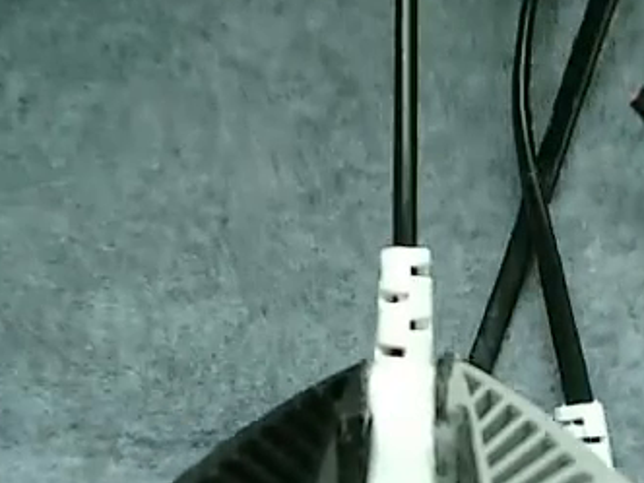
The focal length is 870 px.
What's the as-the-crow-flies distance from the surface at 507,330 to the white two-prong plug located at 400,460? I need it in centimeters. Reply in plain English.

Estimated: 5.5 centimetres.

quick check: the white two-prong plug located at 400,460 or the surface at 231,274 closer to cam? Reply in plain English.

The white two-prong plug located at 400,460 is nearer the lens.

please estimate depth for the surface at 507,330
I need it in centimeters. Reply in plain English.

About 16.6 centimetres.

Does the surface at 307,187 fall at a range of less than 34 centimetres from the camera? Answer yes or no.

Yes.

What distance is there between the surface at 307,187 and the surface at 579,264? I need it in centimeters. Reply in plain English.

Roughly 5.8 centimetres.

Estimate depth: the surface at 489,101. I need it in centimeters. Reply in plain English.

17.6 centimetres from the camera.

